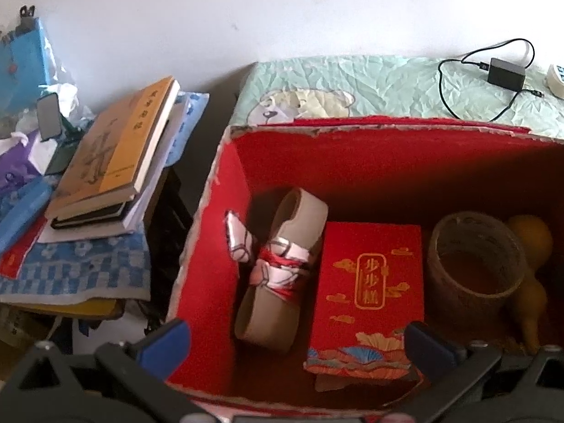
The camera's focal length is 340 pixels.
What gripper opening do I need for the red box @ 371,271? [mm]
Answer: 78
